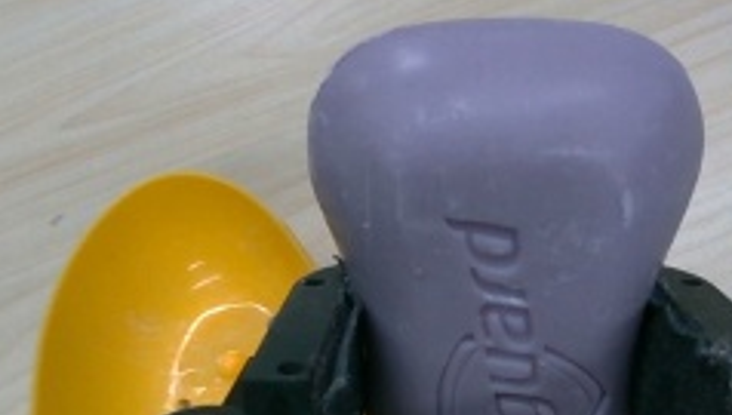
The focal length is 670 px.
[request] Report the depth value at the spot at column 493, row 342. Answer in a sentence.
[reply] Seen from the camera, the spot at column 493, row 342 lies at a depth of 81 mm.
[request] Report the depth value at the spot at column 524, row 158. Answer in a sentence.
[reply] Seen from the camera, the spot at column 524, row 158 lies at a depth of 75 mm.
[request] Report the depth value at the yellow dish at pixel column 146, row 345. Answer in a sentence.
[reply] Seen from the camera, the yellow dish at pixel column 146, row 345 lies at a depth of 188 mm.
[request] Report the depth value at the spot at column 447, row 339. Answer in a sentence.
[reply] Seen from the camera, the spot at column 447, row 339 lies at a depth of 82 mm.
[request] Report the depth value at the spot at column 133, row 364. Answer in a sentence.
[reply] Seen from the camera, the spot at column 133, row 364 lies at a depth of 186 mm.
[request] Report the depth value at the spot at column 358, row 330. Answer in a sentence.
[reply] Seen from the camera, the spot at column 358, row 330 lies at a depth of 90 mm.
